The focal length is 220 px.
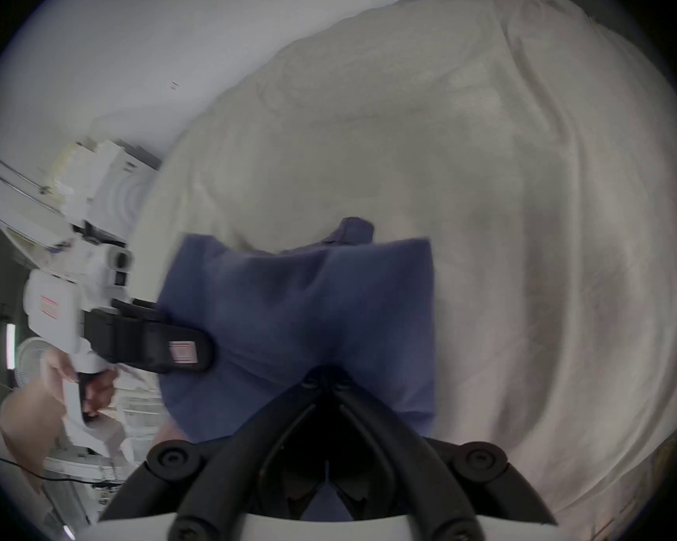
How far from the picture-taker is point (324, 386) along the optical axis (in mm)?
84

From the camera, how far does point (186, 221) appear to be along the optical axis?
28.8 centimetres

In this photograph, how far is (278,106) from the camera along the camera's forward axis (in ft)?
0.840

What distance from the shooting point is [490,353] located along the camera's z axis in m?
0.083

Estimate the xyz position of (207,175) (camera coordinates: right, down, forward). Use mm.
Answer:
(-215, -159, 303)

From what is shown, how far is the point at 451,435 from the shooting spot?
8.0cm

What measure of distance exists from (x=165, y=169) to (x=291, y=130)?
3.023 feet

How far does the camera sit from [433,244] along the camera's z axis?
0.359 feet

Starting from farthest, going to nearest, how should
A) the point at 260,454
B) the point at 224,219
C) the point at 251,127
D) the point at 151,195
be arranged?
the point at 151,195 → the point at 251,127 → the point at 224,219 → the point at 260,454

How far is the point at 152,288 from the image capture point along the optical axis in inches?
12.20

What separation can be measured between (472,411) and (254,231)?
201mm

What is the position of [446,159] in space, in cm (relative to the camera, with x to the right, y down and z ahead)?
(6.8, -6.9, 11.7)

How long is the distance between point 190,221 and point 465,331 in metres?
0.351

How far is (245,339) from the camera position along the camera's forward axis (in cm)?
12.1

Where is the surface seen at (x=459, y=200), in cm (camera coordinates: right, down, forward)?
(6.8, -3.9, 10.8)

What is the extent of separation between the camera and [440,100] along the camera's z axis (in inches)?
5.11

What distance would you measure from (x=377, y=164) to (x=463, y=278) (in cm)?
9.5

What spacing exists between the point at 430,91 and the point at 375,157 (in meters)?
0.087

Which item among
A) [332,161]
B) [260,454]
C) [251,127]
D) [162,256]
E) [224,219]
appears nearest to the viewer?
[260,454]

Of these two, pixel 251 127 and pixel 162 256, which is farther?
pixel 162 256

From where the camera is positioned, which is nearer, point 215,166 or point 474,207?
point 474,207

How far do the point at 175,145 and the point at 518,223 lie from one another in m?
1.367

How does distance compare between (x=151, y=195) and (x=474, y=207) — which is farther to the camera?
(x=151, y=195)
